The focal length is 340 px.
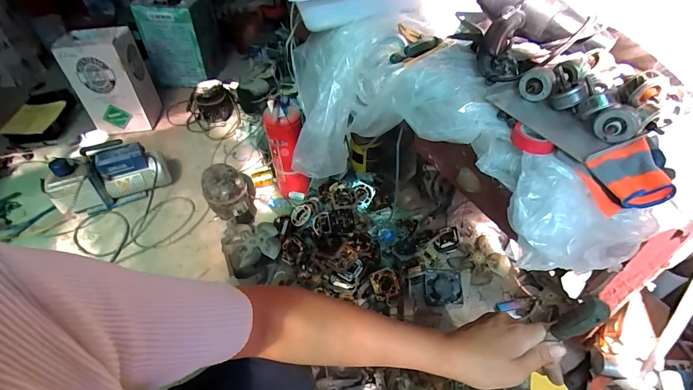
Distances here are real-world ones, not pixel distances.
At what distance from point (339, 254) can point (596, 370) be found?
0.68m

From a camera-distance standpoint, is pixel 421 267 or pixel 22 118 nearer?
pixel 421 267

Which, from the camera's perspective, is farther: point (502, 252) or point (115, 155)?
point (115, 155)

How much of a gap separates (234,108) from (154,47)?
51.7cm

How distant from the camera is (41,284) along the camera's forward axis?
182mm

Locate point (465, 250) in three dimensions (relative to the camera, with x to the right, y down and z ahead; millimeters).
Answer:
(401, 186, 1143)

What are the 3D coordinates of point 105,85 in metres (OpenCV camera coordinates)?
(-1.028, -0.466, 1.444)

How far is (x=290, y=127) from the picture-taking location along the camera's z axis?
108.5 cm

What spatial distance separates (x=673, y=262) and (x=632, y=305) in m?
0.18

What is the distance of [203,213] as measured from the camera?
1263mm

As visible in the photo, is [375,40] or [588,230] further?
[375,40]

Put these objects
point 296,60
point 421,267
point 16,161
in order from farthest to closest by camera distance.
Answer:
point 16,161
point 421,267
point 296,60

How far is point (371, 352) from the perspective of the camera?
0.36 meters

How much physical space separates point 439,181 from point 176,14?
4.584ft

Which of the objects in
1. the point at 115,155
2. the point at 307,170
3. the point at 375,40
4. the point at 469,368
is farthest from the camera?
the point at 115,155

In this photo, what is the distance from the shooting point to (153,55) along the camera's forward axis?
1.83 m

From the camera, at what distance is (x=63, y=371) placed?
7.25 inches

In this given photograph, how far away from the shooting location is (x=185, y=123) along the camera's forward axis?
67.87 inches

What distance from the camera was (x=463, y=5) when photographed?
2.552 ft

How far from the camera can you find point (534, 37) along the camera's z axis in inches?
23.98

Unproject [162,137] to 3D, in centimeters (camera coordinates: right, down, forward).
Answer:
(-87.5, -27.3, 161.1)

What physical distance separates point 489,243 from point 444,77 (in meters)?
0.76

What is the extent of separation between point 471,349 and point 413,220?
87.0 centimetres
